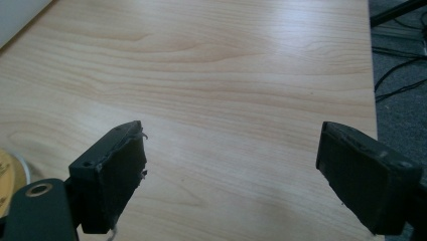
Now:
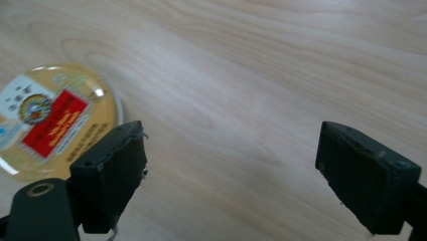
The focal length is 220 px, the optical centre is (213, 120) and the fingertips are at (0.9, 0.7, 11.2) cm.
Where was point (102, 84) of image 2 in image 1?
[6, 159]
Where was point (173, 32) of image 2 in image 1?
[95, 100]
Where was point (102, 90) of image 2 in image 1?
[5, 165]
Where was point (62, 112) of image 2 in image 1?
out of view
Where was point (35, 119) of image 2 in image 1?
out of view
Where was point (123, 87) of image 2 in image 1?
[42, 158]
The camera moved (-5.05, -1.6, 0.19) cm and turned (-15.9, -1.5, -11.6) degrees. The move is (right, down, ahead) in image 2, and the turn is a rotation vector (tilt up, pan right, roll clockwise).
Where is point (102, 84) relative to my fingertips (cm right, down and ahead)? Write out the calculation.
Match in image 1: (6, 159)
Lens distortion: small
With the camera's turn undone = (6, 159) rotated by (15.9, 1.5, 11.6) degrees = (16, 56)
Shift in x = 16 - 102 = -86 px
Pixels from centre = 16 - 213 = -197 px
Depth = (focal length * move right - pixels from centre * move ahead) / shift = (220 * (-5.05) - (-197) * 0.19) / (-86) = (-1111 - (-37.43)) / (-86) = -1073.57 / (-86) = 12.5 cm
Right of the camera = (x - centre x) * depth / focal length = (102 - 213) * 12.5 / 220 = -6.3 cm
Down from the camera = (y - centre y) * depth / focal length = (84 - 120) * 12.5 / 220 = -2.0 cm
From the fingertips = (right, down, depth) - fingertips = (-6.3, -2.0, 12.5) - (0.9, 0.7, 11.2) = (-7.2, -2.7, 1.3) cm
Between the fingers? no
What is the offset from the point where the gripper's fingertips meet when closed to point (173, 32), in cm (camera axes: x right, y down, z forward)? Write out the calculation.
Match in image 1: (95, 100)
Lens distortion: small
With the camera's turn undone = (95, 100) rotated by (15.9, 1.5, 11.6) degrees = (106, 11)
Shift in x = 106 - 173 = -67 px
Pixels from centre = 106 - 213 = -107 px
Depth = (focal length * move right - pixels from centre * move ahead) / shift = (220 * (-5.05) - (-107) * 0.19) / (-67) = (-1111 - (-20.33)) / (-67) = -1090.67 / (-67) = 16.3 cm
Right of the camera = (x - centre x) * depth / focal length = (173 - 213) * 16.3 / 220 = -3.0 cm
Down from the camera = (y - centre y) * depth / focal length = (32 - 120) * 16.3 / 220 = -6.5 cm
From the fingertips = (right, down, depth) - fingertips = (-3.0, -6.5, 16.3) - (0.9, 0.7, 11.2) = (-3.9, -7.2, 5.1) cm
Between the fingers? no
